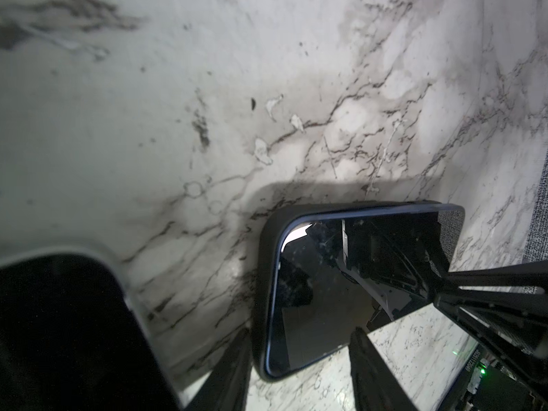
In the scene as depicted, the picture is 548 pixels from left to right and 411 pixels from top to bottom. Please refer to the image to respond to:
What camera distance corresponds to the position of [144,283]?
0.076 metres

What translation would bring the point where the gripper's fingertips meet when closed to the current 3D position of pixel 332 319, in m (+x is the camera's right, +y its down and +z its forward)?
(0.018, -0.002, 0.014)

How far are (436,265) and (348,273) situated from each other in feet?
0.284

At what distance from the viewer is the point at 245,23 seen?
76mm

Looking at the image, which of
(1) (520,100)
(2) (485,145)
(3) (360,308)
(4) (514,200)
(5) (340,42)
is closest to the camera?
(5) (340,42)

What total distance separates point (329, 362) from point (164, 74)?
15.2 cm

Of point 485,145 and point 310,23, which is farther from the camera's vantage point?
point 485,145

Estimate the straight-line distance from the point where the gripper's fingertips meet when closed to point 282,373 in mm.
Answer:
17

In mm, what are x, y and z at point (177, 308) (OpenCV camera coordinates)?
(-32, 33, 82)

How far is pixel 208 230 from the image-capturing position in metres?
0.082

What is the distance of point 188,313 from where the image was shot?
84mm

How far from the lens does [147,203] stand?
0.236 ft

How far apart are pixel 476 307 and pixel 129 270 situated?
0.619 feet

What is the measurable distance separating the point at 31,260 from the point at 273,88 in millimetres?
77

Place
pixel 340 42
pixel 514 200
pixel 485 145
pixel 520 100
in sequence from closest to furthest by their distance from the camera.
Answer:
pixel 340 42, pixel 485 145, pixel 520 100, pixel 514 200

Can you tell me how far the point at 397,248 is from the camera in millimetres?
119

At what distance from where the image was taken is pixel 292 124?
0.297ft

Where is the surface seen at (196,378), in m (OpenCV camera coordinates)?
(-0.029, 0.062, 0.091)

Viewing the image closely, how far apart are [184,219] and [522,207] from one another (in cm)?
48.1

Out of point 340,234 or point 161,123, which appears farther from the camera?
point 340,234

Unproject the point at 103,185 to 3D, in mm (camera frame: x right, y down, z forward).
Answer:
(-44, -5, 66)

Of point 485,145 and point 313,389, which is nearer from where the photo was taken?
point 313,389

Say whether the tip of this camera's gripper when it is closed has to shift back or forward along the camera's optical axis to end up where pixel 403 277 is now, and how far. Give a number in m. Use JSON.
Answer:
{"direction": "forward", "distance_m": 0.036}

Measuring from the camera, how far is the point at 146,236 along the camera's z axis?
0.074 m

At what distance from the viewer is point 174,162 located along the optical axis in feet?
0.241

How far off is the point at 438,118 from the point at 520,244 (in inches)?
16.55

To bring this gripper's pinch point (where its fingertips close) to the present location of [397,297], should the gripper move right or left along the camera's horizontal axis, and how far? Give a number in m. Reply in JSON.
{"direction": "right", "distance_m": 0.065}
